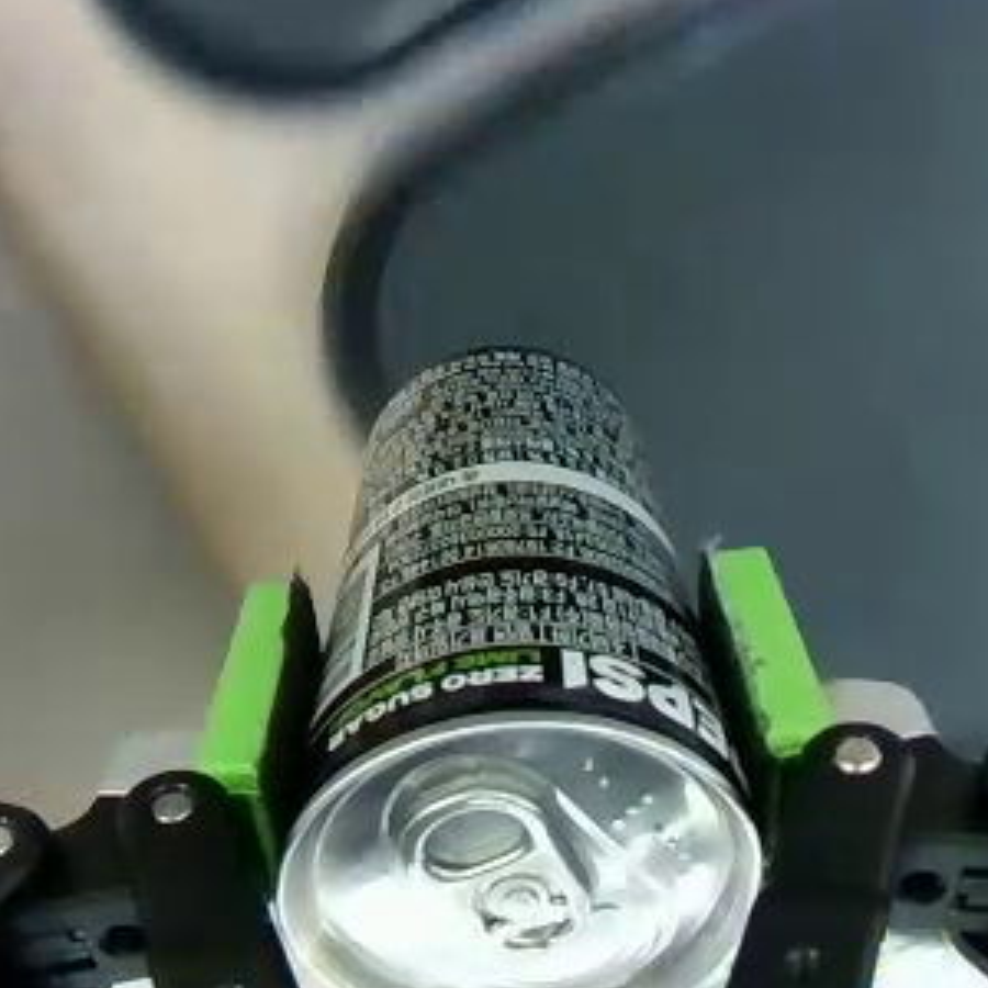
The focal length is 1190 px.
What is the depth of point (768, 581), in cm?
13.2
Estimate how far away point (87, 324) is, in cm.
32.2
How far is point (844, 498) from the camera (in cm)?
32.9
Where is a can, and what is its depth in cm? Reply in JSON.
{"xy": [521, 834], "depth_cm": 10.6}
